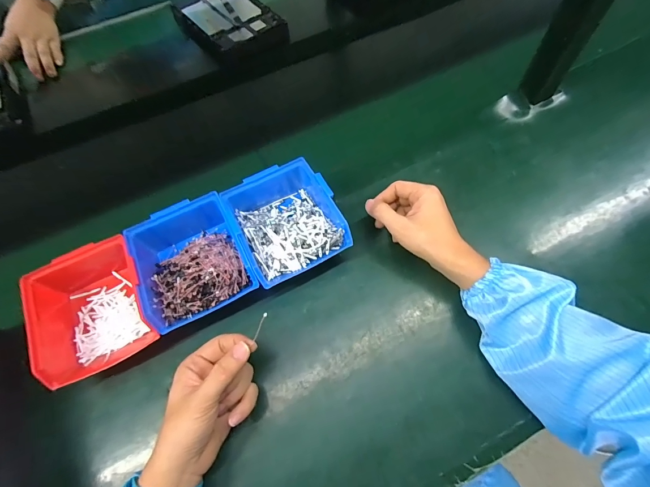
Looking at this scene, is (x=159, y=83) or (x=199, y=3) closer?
(x=199, y=3)

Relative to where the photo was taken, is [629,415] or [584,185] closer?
[629,415]

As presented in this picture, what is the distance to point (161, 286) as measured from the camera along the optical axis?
1.242ft

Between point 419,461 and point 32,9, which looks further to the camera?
point 32,9

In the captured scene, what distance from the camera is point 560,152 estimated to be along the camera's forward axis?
49.0 centimetres

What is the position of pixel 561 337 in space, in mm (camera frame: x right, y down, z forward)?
(228, 90, 307)

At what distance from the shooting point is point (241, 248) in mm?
366

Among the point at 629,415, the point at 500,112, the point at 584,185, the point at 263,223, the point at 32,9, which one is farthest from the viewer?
the point at 32,9

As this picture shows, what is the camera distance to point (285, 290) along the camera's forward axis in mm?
416

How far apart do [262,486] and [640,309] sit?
0.472 metres

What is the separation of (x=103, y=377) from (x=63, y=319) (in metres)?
0.088

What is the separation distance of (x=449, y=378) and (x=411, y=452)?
87mm

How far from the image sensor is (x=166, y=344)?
404 millimetres

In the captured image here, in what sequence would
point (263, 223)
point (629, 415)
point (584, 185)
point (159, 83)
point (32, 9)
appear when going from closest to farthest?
point (629, 415) < point (263, 223) < point (584, 185) < point (32, 9) < point (159, 83)

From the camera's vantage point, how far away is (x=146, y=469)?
0.928ft

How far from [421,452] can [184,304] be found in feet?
1.004

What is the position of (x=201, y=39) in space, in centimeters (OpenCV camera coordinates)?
(-25.9, -42.6, 66.8)

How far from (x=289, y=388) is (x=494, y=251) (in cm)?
32.0

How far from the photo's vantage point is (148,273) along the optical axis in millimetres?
379

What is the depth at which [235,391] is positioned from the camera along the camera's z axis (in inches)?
12.67

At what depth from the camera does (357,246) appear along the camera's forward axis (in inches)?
17.40

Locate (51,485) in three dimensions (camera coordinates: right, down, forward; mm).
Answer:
(-269, 237, 314)
